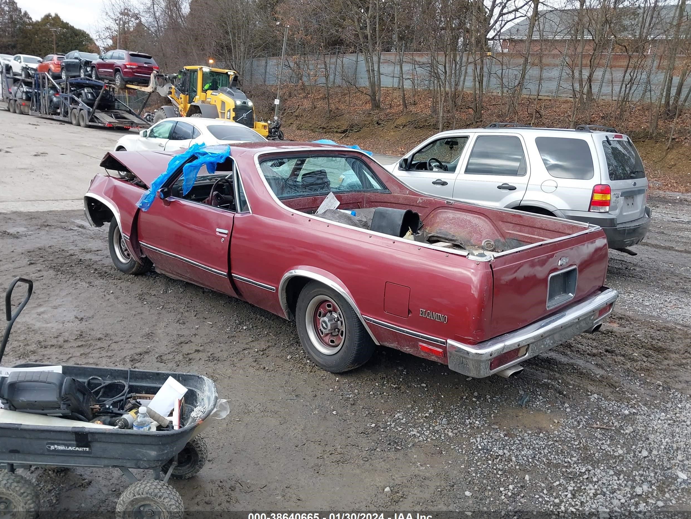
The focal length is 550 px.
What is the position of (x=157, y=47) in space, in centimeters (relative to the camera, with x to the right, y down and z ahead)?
(-1465, -1645, 4269)

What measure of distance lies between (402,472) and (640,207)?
5418mm

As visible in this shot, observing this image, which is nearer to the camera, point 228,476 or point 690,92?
point 228,476

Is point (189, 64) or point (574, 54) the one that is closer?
point (574, 54)

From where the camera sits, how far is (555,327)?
3742mm

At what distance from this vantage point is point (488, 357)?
129 inches

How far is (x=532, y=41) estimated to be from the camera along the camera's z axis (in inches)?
878

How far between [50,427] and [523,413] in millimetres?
2945

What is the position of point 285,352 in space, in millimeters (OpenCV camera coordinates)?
(-518, 793, 4733)

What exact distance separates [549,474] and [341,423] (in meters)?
1.32

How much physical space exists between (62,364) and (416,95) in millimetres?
26020

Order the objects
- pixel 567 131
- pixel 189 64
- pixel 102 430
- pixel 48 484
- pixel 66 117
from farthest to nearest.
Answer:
pixel 189 64 > pixel 66 117 > pixel 567 131 > pixel 48 484 > pixel 102 430

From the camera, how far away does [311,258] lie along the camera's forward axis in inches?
163

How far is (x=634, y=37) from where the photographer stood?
63.2 feet

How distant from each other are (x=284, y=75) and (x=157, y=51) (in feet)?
47.9

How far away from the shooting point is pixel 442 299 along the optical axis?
11.1 ft

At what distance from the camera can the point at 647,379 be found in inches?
172

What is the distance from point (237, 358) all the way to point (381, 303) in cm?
153

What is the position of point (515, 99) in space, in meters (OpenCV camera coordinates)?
(6.57, -6.20, 21.30)

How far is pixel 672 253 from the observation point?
325 inches

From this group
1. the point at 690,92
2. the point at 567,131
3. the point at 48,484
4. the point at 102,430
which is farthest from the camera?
the point at 690,92

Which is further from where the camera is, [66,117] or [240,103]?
[66,117]

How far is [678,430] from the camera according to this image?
3683mm
